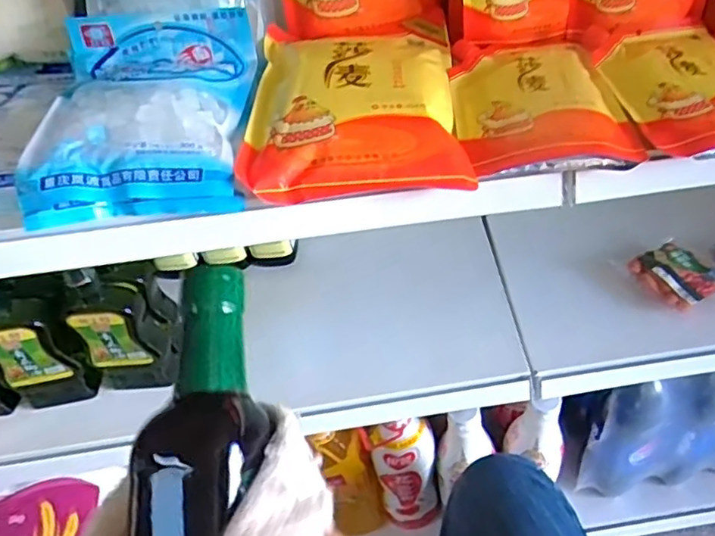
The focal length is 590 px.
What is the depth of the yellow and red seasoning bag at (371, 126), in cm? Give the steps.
Edges: (235, 175), (476, 175)
True size ~ 21.1 cm
Apparent size = 476 - 235 = 241 px
Distance = focal length * true size / apparent size = 590 * 21.1 / 241 = 51.7 cm
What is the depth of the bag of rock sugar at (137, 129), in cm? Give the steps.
Edges: (16, 194), (241, 195)
True size ~ 18.1 cm
Apparent size = sqrt((241 - 16)**2 + (195 - 194)**2) = 225 px
Distance = focal length * true size / apparent size = 590 * 18.1 / 225 = 47.5 cm
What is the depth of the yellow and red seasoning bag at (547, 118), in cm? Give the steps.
Edges: (456, 134), (638, 136)
True size ~ 16.2 cm
Apparent size = sqrt((638 - 456)**2 + (136 - 134)**2) = 182 px
Distance = focal length * true size / apparent size = 590 * 16.2 / 182 = 52.5 cm
